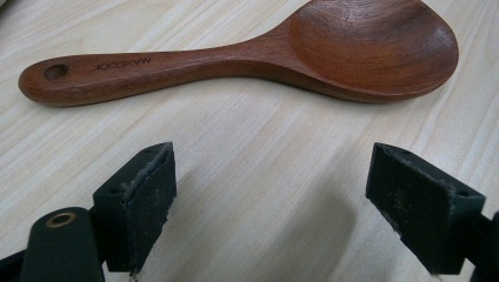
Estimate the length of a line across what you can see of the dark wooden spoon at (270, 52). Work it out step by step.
True size ≈ 18.6 cm
Opposite edges: (88, 54), (458, 50)
Size in the image = √((458 − 88)² + (54 − 50)²) = 370 px
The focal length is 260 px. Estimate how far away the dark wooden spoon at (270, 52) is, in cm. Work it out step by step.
Distance = focal length × true size ÷ size in the image = 260 × 18.6 ÷ 370 = 13.1 cm
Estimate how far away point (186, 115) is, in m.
0.12
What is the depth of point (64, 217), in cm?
6.2
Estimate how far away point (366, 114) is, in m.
0.13
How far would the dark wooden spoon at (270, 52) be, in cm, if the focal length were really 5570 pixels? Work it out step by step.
Distance = focal length × true size ÷ size in the image = 5570 × 18.6 ÷ 370 = 280.0 cm
